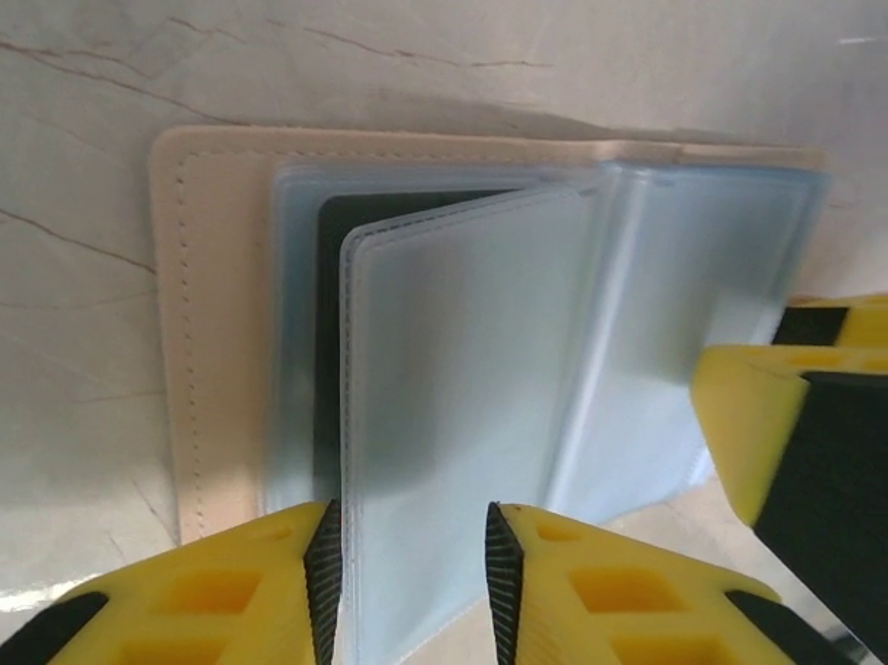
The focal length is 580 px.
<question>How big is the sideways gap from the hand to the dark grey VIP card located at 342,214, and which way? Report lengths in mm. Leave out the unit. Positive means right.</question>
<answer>-12</answer>
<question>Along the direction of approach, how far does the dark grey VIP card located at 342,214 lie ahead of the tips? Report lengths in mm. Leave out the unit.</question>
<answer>22</answer>
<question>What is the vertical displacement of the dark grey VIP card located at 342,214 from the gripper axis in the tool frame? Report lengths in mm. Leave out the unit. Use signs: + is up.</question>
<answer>46</answer>
